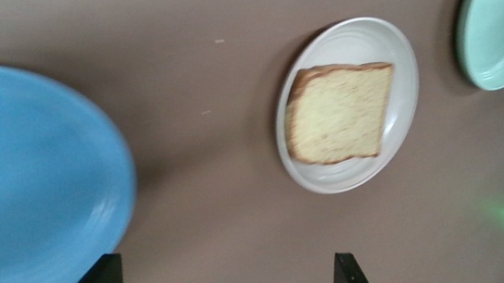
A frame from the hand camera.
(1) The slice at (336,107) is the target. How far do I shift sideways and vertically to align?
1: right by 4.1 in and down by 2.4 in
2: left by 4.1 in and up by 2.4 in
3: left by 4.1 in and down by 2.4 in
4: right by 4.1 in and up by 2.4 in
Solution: 4
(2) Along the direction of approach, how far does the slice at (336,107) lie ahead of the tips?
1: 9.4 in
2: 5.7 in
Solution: 1
